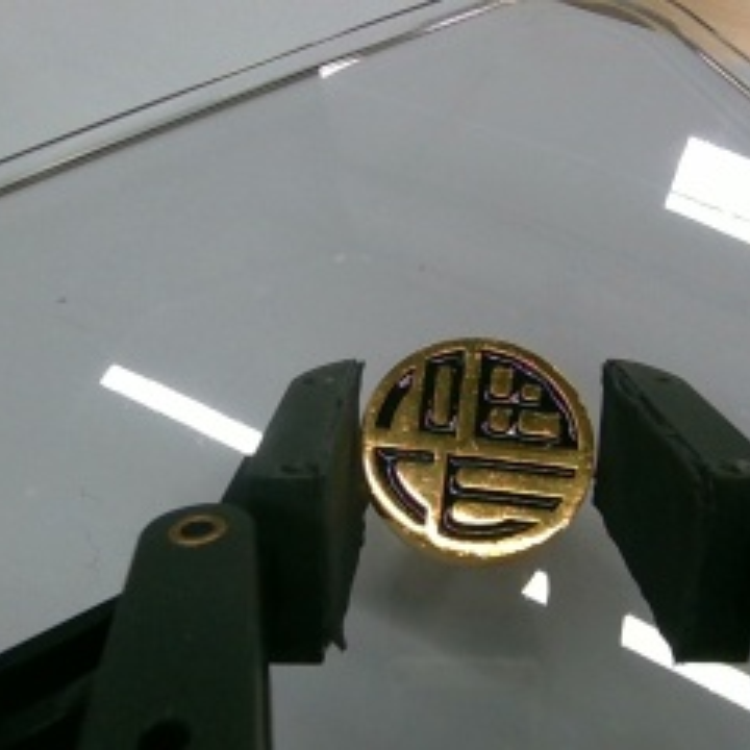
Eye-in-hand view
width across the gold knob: 0.030 m
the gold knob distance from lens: 0.091 m
